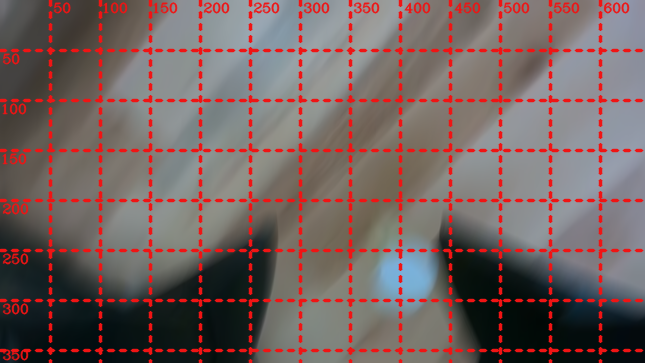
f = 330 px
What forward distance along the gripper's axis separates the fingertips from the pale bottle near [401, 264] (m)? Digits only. 0.030
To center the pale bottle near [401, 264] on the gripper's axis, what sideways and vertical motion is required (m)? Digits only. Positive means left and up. (-0.024, -0.029)
